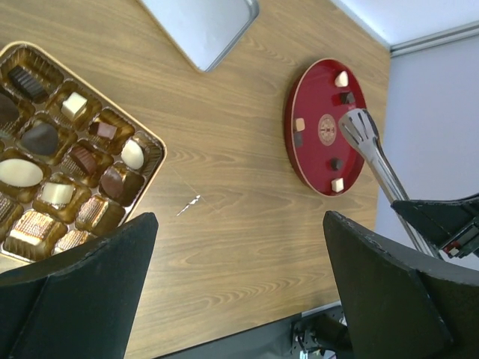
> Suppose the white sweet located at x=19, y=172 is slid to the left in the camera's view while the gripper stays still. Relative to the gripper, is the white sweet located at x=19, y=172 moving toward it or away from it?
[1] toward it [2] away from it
2
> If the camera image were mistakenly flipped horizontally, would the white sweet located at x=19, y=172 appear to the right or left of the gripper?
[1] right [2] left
1
